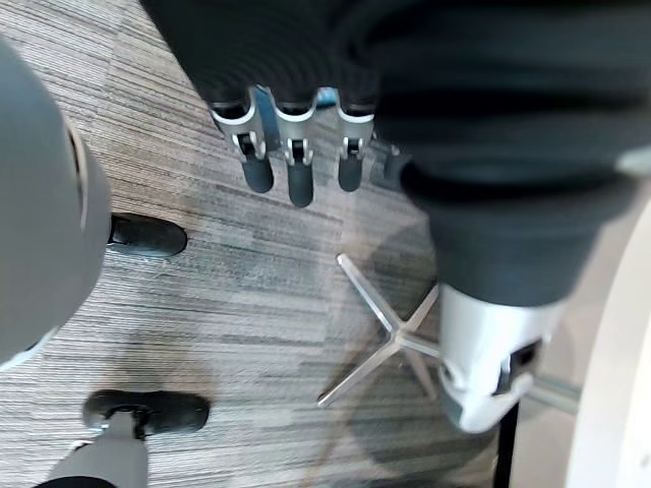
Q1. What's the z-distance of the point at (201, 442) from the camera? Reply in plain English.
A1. I'd estimate 57 cm.

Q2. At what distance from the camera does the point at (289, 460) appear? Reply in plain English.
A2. That's 64 cm.

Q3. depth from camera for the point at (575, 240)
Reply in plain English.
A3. The depth is 5 cm.

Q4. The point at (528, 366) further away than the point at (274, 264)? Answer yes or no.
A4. No

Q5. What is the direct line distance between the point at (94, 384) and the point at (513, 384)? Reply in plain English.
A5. Looks like 63 cm.

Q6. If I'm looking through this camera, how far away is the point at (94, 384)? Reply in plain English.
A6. Somewhere near 49 cm.

